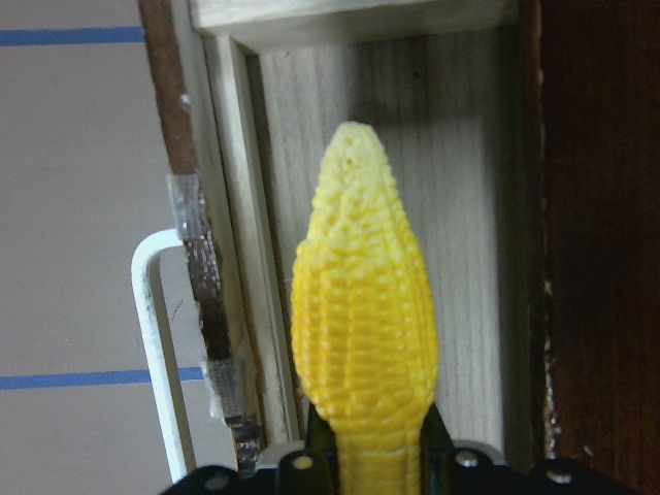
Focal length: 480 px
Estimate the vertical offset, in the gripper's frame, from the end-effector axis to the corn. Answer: up: 0.040 meters
